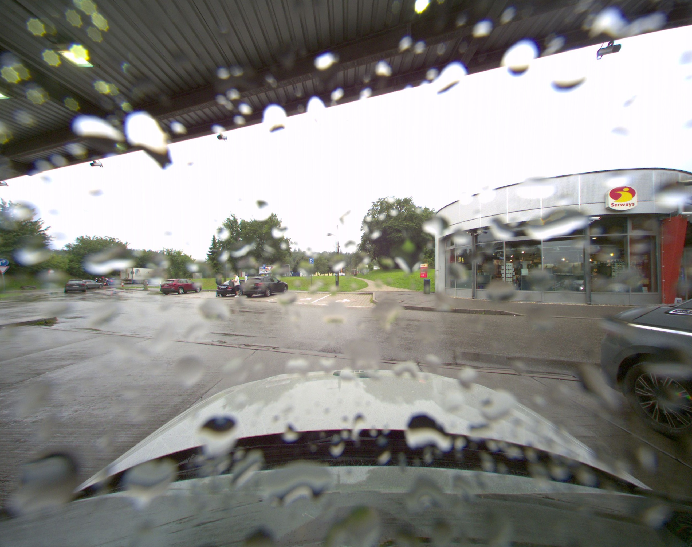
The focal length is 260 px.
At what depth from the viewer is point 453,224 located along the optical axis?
14.9 m

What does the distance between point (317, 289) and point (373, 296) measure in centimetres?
971

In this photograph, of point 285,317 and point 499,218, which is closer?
point 285,317

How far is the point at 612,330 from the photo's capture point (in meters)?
2.85

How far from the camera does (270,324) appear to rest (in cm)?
830

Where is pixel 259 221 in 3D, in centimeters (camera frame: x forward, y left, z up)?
(5995, 2127, 1154)

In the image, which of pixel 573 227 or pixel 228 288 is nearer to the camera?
pixel 573 227

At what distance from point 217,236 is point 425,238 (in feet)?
136

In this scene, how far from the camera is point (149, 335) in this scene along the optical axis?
6.82 metres

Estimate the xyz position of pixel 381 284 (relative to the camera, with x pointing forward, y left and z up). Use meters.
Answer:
(26.76, -3.14, -1.27)

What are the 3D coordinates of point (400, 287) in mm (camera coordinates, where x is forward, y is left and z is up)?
(22935, -4413, -1331)

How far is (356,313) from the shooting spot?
33.6 feet

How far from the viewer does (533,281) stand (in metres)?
12.2

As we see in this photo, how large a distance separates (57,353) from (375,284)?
76.6 ft

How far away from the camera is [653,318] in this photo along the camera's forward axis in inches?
98.5

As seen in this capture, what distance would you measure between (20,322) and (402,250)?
4781cm

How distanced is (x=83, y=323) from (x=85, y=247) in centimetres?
6431

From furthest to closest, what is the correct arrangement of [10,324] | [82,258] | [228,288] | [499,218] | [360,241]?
[82,258], [360,241], [228,288], [499,218], [10,324]

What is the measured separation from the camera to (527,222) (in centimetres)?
1205

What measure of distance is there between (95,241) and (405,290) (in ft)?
240

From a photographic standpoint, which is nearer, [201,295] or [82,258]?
[201,295]

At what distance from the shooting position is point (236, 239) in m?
55.2

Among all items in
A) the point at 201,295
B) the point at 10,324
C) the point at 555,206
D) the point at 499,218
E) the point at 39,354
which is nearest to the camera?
the point at 39,354
